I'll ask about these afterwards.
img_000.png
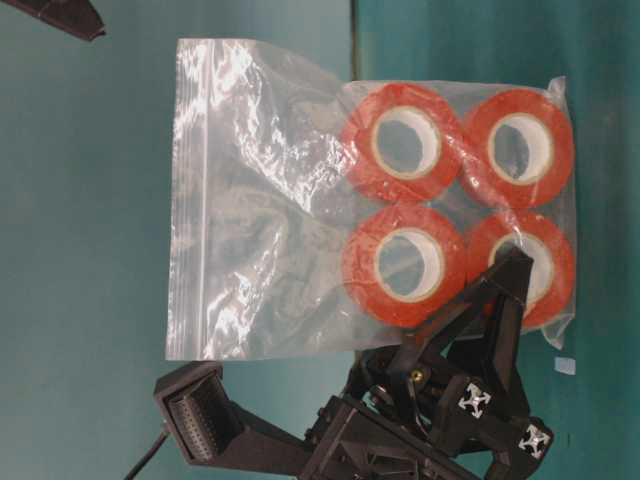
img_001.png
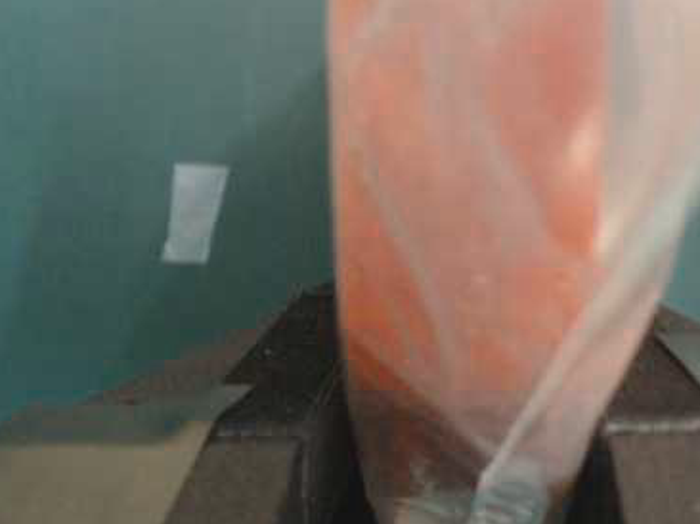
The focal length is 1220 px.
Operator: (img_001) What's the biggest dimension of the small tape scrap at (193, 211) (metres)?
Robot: 0.013 meters
